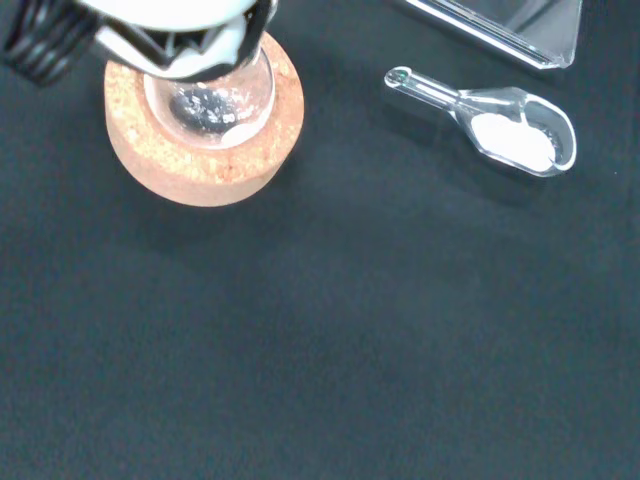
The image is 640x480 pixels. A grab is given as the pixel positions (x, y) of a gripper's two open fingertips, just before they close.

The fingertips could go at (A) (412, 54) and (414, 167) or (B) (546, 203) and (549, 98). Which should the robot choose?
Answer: B

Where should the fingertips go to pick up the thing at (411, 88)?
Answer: [[436, 129], [441, 77]]

